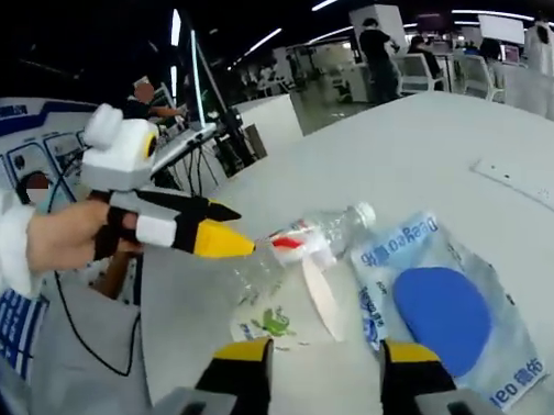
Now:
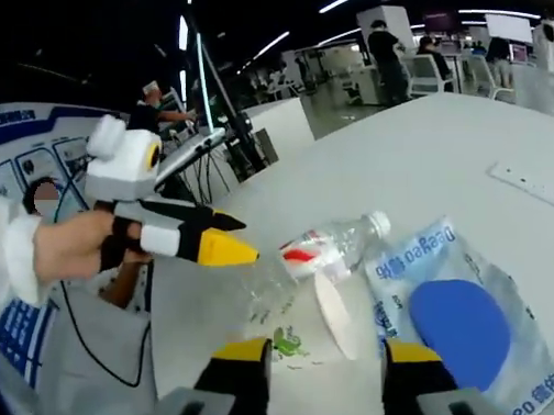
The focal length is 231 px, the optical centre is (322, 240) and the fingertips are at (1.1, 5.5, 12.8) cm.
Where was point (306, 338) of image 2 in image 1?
[294, 319]
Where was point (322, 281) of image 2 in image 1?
[310, 268]
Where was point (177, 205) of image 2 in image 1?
[173, 195]
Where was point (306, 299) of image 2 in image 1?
[294, 283]
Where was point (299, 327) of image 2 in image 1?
[288, 309]
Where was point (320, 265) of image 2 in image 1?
[307, 251]
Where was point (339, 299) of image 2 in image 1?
[326, 284]
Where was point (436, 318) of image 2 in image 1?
[420, 304]
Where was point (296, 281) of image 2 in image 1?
[284, 266]
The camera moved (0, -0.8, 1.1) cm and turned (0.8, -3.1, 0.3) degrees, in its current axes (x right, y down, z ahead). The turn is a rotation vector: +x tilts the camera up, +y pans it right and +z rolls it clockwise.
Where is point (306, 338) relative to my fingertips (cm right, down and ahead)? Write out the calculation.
In image 1: (294, 319)
Lens distortion: too large to triangulate
Estimated depth ≈ 14.6 cm
Right of the camera ≈ -1.1 cm
Down from the camera ≈ 6.7 cm
Offset = (right, down, depth) - fingertips = (-1.1, 6.7, 14.6) - (1.1, 5.5, 12.8) = (-2.2, 1.2, 1.8) cm
Between the fingers? no
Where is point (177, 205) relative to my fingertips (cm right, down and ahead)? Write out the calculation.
In image 1: (173, 195)
Lens distortion: too large to triangulate
Estimated depth ≈ 21.6 cm
Right of the camera ≈ -16.0 cm
Down from the camera ≈ -3.8 cm
Offset = (right, down, depth) - fingertips = (-16.0, -3.8, 21.6) - (1.1, 5.5, 12.8) = (-17.1, -9.3, 8.8) cm
Between the fingers? no
